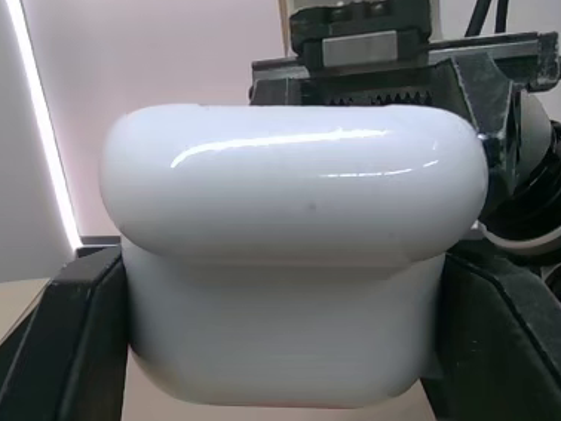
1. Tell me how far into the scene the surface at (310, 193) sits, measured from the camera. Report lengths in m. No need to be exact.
The depth is 0.07 m.
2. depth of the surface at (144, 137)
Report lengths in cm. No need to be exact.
Approximately 8 cm.
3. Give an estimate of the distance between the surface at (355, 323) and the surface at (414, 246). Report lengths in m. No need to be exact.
0.02 m
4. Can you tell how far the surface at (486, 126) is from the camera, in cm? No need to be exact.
Maybe 12 cm.
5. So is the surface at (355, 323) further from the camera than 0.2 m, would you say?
no
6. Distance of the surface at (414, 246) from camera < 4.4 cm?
no
